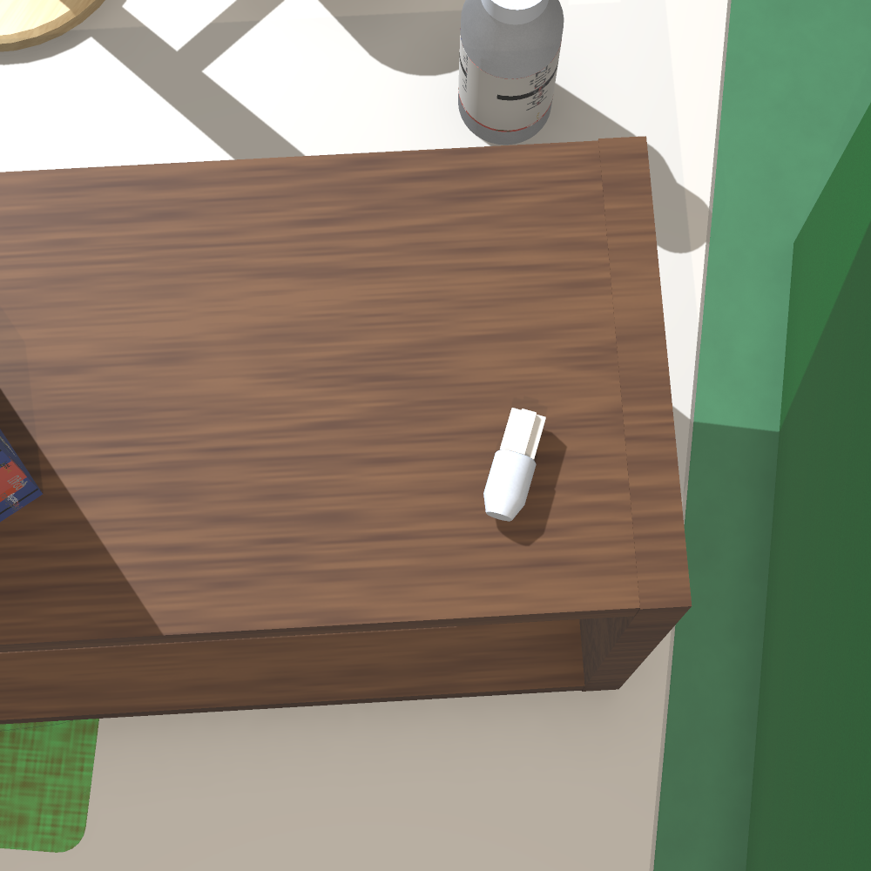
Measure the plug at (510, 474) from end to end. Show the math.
Actual size ≈ 3.7 cm
Opposite edges: (498, 519), (529, 410)
Size in pixels = sqrt((529 - 498)^2 + (519 - 410)^2) = 113 px
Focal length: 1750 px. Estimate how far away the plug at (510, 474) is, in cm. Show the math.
Distance from the camera = focal length * actual size / size in pixels = 1750 * 3.7 / 113 = 57.3 cm
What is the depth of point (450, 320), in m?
0.592
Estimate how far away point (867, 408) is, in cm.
128.0
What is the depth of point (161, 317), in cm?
59.2
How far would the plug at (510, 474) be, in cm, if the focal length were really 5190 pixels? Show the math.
Distance from the camera = focal length * actual size / size in pixels = 5190 * 3.7 / 113 = 169.9 cm
